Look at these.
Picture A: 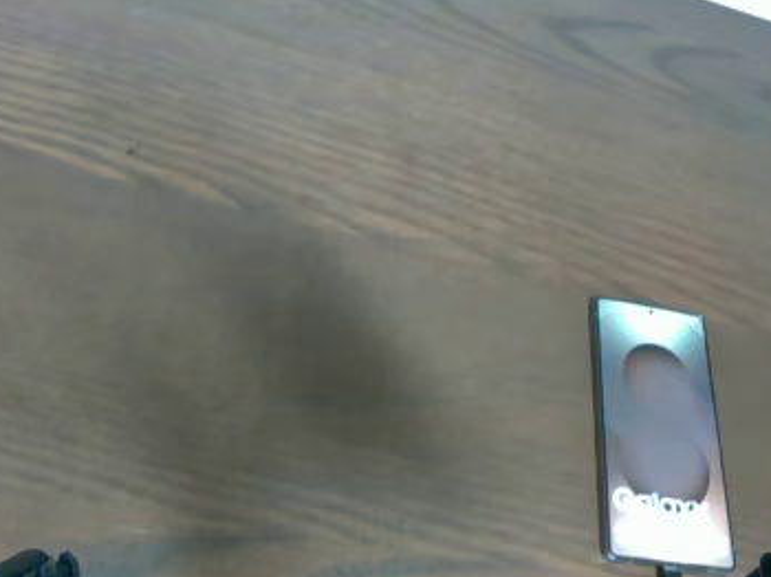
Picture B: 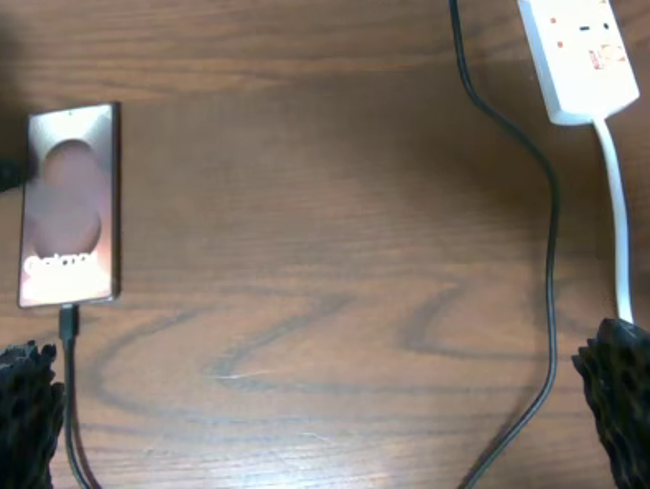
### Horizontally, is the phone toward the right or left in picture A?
right

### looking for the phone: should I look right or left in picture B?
left

